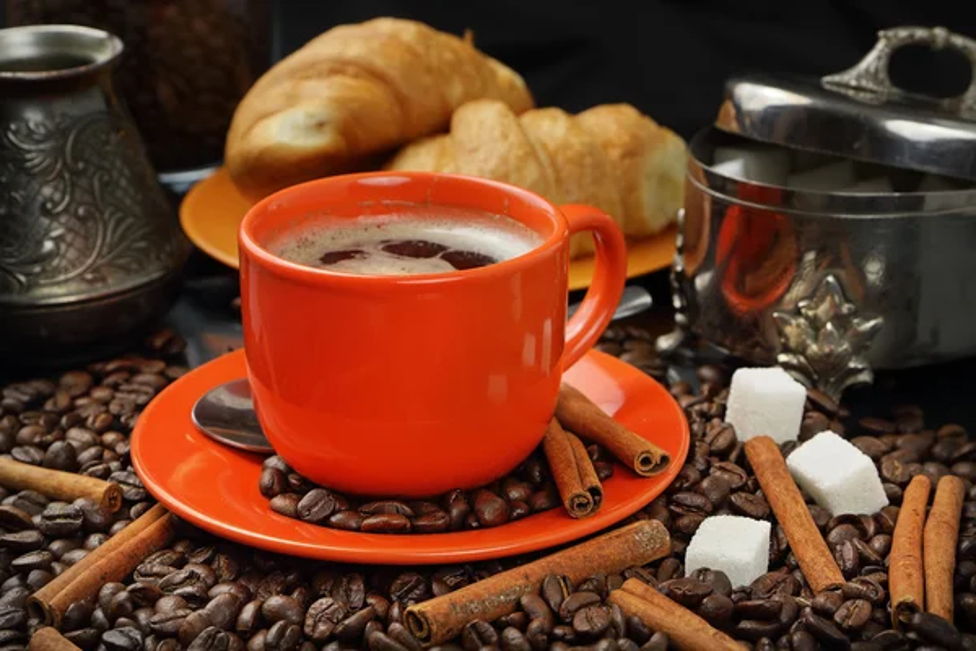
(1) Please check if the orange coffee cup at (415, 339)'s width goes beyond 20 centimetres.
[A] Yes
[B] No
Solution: B
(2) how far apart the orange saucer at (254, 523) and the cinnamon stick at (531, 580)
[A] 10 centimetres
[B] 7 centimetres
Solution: B
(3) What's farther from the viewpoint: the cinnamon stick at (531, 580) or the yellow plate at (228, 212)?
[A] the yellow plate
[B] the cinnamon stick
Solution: A
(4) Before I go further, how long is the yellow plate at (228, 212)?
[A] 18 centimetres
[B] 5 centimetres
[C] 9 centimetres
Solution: A
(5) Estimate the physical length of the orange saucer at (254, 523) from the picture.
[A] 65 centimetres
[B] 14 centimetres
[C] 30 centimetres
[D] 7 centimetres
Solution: B
